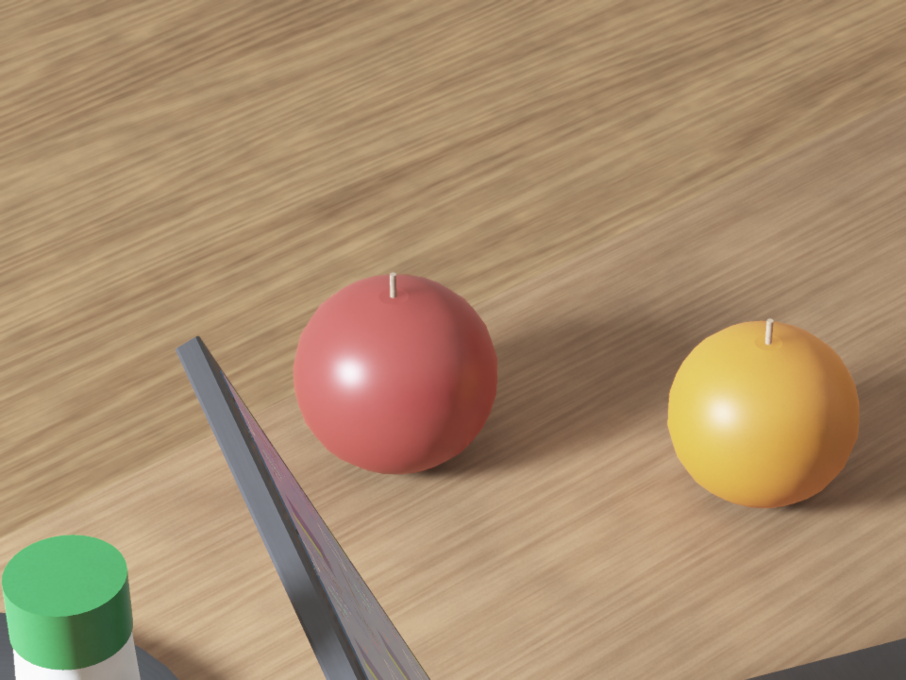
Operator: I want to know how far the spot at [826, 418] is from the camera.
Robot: 96.0 cm
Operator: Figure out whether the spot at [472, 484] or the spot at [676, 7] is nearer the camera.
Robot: The spot at [472, 484]
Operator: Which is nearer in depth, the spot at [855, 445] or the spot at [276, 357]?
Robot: The spot at [855, 445]
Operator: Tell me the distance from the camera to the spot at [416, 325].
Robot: 97.7 cm
